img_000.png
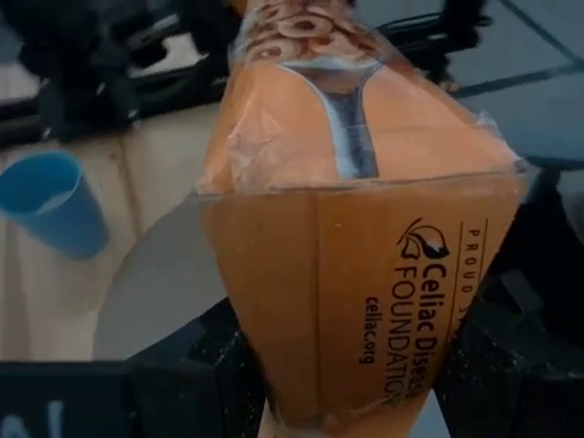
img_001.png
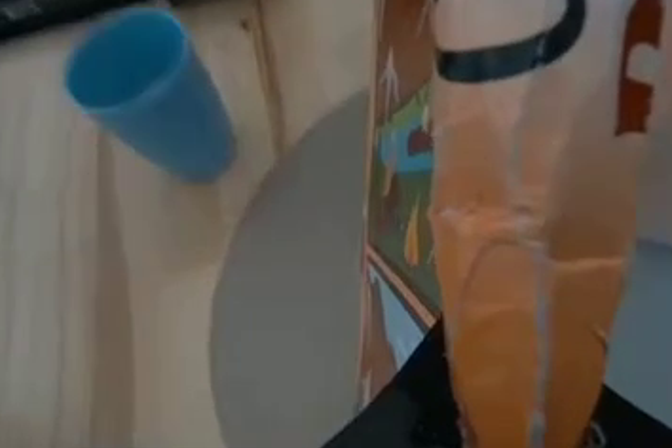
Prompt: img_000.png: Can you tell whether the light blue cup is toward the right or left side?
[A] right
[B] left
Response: B

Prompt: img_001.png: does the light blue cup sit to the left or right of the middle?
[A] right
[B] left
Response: B

